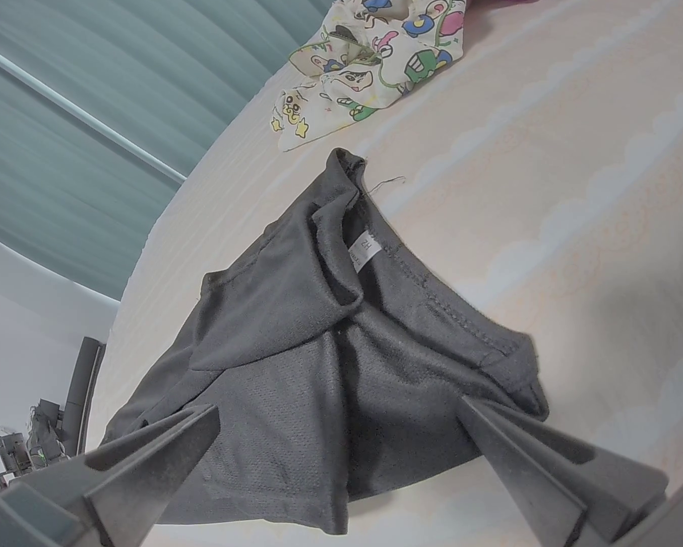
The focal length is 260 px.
**Question:** For this image, determine the depth of pixel (176, 371). Answer in meters.
**Answer:** ~0.237m

**Question:** For this image, determine the depth of pixel (385, 356). Answer in meters.
**Answer:** ~0.110m

**Question:** For this image, determine the depth of pixel (313, 69). Answer in meters.
**Answer:** ~0.286m

**Question:** For this image, determine the depth of pixel (211, 114). Answer in meters.
**Answer:** ~1.239m

**Question:** For this image, determine the depth of pixel (476, 232). Answer in meters.
**Answer:** ~0.115m

